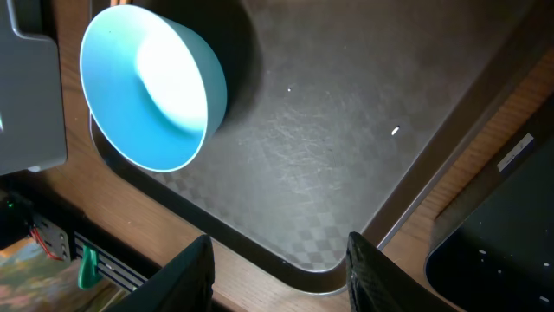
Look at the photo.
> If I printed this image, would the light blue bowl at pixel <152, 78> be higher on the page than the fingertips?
Yes.
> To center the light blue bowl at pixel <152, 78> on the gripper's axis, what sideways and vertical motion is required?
0.11 m left and 0.03 m up, roughly.
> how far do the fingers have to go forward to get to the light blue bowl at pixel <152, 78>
0.18 m or so.
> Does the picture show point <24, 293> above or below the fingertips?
In the picture, point <24, 293> is below the fingertips.
